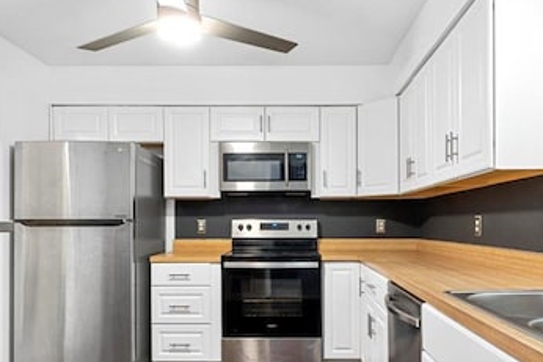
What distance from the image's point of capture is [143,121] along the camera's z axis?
4.06 meters

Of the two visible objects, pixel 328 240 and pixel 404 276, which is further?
pixel 328 240

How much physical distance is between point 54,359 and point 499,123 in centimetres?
315

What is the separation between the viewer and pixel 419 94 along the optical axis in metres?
3.00

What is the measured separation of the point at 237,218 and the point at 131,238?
3.16 ft

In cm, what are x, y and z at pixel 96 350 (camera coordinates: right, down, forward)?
(-118, 116, 338)

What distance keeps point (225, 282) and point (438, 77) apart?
2.02 meters

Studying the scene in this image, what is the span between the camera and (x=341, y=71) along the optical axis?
405cm

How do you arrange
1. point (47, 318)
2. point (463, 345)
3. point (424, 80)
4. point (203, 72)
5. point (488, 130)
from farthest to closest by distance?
point (203, 72) → point (47, 318) → point (424, 80) → point (488, 130) → point (463, 345)

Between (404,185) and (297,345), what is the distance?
1.38 meters

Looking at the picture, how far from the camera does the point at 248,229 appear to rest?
4.10 meters

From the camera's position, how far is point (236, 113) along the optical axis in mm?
4018

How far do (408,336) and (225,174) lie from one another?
7.69 ft

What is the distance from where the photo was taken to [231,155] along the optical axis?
3959 millimetres

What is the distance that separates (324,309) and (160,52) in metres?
2.22

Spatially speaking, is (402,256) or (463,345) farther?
(402,256)

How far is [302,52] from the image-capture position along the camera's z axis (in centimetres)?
376

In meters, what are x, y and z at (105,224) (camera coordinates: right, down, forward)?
(-1.11, 0.32, 3.49)

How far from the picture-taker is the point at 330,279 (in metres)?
3.52

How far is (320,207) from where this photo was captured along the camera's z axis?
416 centimetres

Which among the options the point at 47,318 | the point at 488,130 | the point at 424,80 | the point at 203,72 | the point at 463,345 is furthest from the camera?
the point at 203,72

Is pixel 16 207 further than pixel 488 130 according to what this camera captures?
Yes

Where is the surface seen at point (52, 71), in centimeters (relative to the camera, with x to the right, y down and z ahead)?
(-169, -83, 420)
